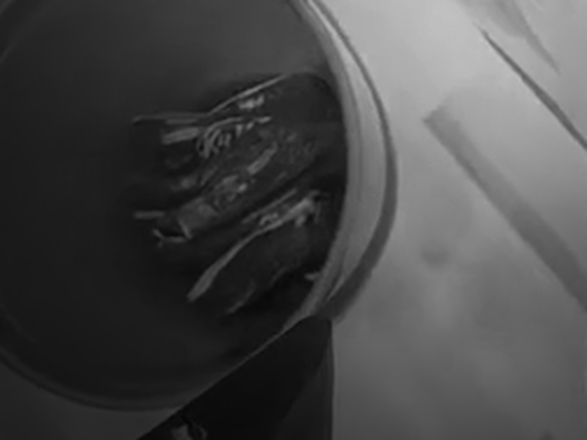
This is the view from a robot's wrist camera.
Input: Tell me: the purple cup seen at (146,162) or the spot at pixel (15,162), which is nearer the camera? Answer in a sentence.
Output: In the comparison between the purple cup seen at (146,162) and the spot at pixel (15,162), the closer to the camera is the spot at pixel (15,162).
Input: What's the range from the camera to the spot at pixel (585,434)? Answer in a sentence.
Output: The distance between the lens and the spot at pixel (585,434) is 29.7 centimetres.
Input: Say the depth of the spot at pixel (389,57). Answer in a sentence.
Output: In camera coordinates, the spot at pixel (389,57) has a depth of 33.3 centimetres.
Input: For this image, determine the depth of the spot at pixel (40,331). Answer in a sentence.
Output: The spot at pixel (40,331) appears at a camera distance of 26.6 centimetres.
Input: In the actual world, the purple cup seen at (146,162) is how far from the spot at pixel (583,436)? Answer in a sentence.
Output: The 3D distance between the purple cup seen at (146,162) and the spot at pixel (583,436) comes to 21.6 centimetres.
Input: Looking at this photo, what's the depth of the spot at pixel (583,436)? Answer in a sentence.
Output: The spot at pixel (583,436) lies at roughly 29.7 centimetres from the camera.
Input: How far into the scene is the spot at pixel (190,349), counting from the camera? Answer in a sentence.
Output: By my estimate, the spot at pixel (190,349) is 29.5 centimetres from the camera.
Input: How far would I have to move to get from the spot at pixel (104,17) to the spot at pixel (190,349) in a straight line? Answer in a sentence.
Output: From the spot at pixel (104,17) to the spot at pixel (190,349) it is 12.3 centimetres.
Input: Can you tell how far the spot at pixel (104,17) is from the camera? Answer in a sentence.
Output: The camera is separated from the spot at pixel (104,17) by 27.5 centimetres.
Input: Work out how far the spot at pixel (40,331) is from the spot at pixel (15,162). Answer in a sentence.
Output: The distance separating the spot at pixel (40,331) and the spot at pixel (15,162) is roughly 6.2 centimetres.
